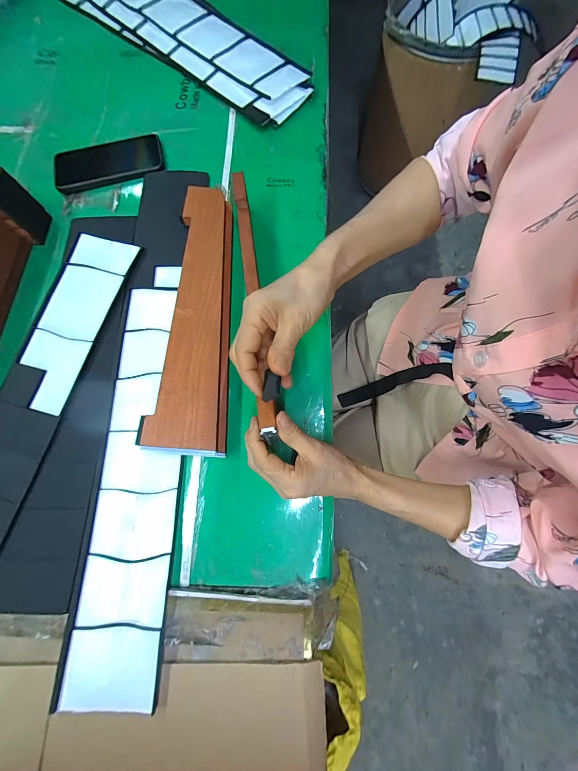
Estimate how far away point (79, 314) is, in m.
0.38
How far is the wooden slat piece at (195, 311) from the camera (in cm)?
36.8
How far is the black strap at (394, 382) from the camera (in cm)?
43.5
